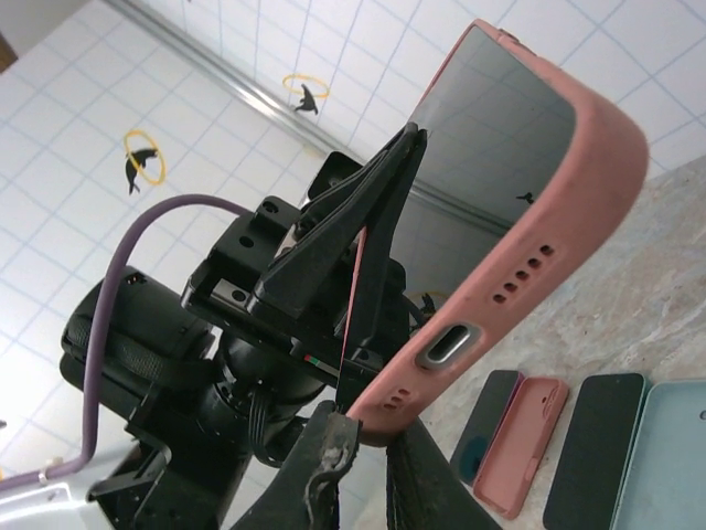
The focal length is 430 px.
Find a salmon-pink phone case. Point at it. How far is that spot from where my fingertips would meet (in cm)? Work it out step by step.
Where the fingertips would meet: at (366, 423), depth ≈ 9.5 cm
Salmon-pink phone case: at (509, 468), depth ≈ 45.0 cm
Ahead = object depth − fingertip depth = 45.0 − 9.5 = 35.5 cm
Right of the fingertips ≈ 15.7 cm
Down from the fingertips ≈ 17.8 cm
Straight-line distance = √(ahead² + right² + down²) = √(35.5² + 15.7² + 17.8²) = 42.7 cm
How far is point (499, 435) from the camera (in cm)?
49.4
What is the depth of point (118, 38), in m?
0.828
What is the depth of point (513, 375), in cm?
53.5
